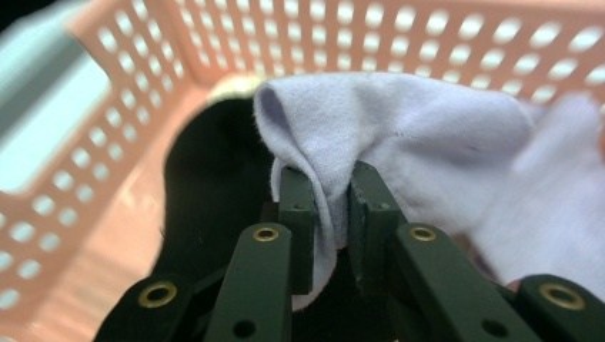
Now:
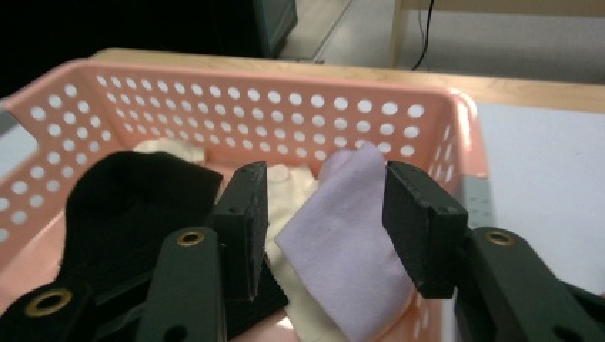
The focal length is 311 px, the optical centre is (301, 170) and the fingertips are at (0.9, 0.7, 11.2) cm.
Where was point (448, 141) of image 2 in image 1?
out of view
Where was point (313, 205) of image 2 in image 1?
[511, 183]
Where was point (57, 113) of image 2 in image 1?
[128, 38]
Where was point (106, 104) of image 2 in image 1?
[178, 26]
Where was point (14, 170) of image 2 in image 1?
[90, 115]
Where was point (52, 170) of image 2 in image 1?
[127, 114]
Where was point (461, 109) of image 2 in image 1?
out of view
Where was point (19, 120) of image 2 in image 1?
[87, 48]
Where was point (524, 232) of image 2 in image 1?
out of view
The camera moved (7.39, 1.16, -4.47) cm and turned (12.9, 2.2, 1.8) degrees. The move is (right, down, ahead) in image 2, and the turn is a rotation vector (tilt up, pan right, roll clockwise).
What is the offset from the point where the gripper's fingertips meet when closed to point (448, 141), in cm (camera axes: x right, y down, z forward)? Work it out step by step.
In image 1: out of view, so can't triangulate
Estimated depth ≈ 15.9 cm
Right of the camera = (x − centre x) × depth ÷ focal length = (448 − 301) × 15.9 ÷ 311 = 7.5 cm
Down from the camera = (y − centre y) × depth ÷ focal length = (141 − 170) × 15.9 ÷ 311 = -1.5 cm
From the fingertips = (right, down, depth) − fingertips = (7.5, -1.5, 15.9) − (0.9, 0.7, 11.2) = (6.6, -2.2, 4.7) cm
Would the fingertips close on that exact spot? no
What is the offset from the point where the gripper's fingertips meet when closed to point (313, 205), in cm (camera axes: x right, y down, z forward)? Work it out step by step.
In image 1: (511, 183)
Lens distortion: small
Corrected for the turn = (511, 183) rotated by (-12.9, -2.2, -1.8) degrees = (502, 247)
Parallax in x = 502 − 313 = 189 px
Pixels from centre = 502 − 301 = 201 px
Depth = (focal length × move right − pixels from centre × move ahead) ÷ parallax = (311 × 7.39 − 201 × (-4.47)) ÷ 189 = (2298.29 − (-898.47)) ÷ 189 = 3196.76 ÷ 189 = 16.9 cm
Right of the camera = (x − centre x) × depth ÷ focal length = (313 − 301) × 16.9 ÷ 311 = 0.7 cm
Down from the camera = (y − centre y) × depth ÷ focal length = (205 − 170) × 16.9 ÷ 311 = 1.9 cm
From the fingertips = (right, down, depth) − fingertips = (0.7, 1.9, 16.9) − (0.9, 0.7, 11.2) = (-0.2, 1.2, 5.7) cm
Would the fingertips close on that exact spot? no
